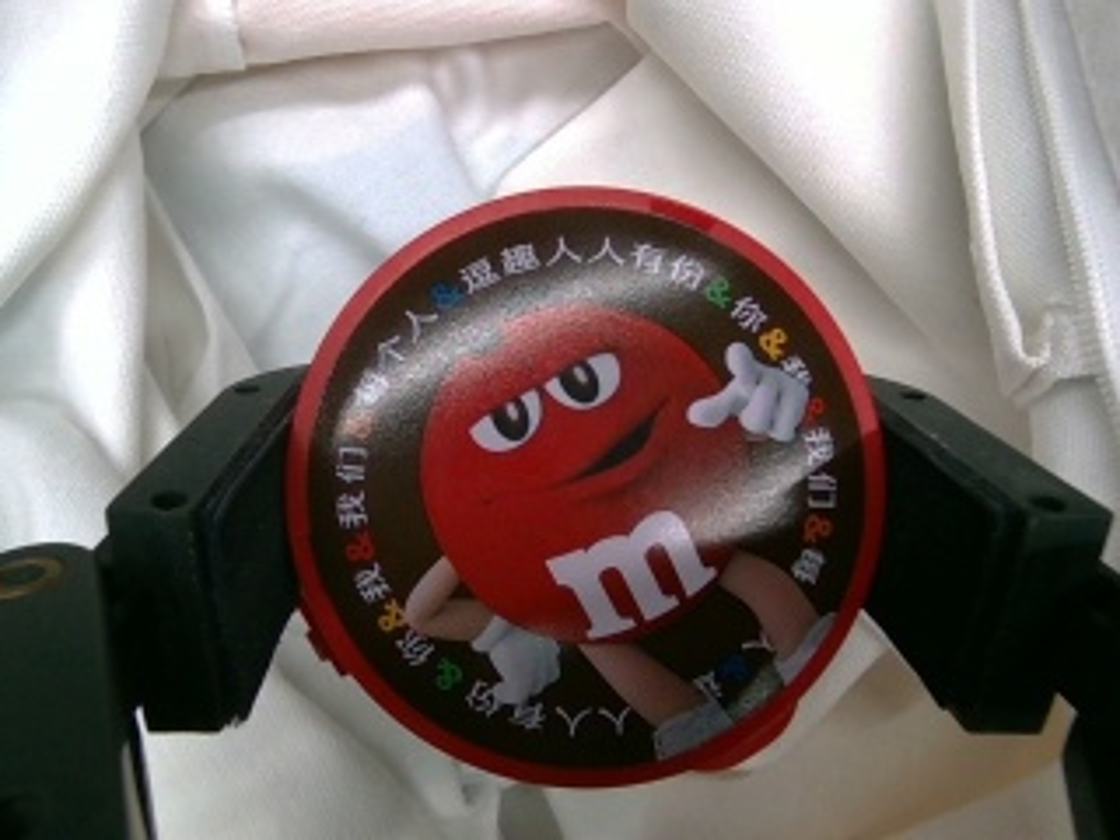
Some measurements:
As the frame is displayed, does the round red candy tin at pixel (586,446) sit down or up from the white cloth at pixel (106,183)?
down
To bring the round red candy tin at pixel (586,446) to the white cloth at pixel (106,183), is the motion to the right or to the left in the image?
left
Is the round red candy tin at pixel (586,446) narrower than 0.1 m or not? (yes/no)
Yes.
Quick one: is the white cloth at pixel (106,183) farther from the lens than the round red candy tin at pixel (586,446), or closer?
farther
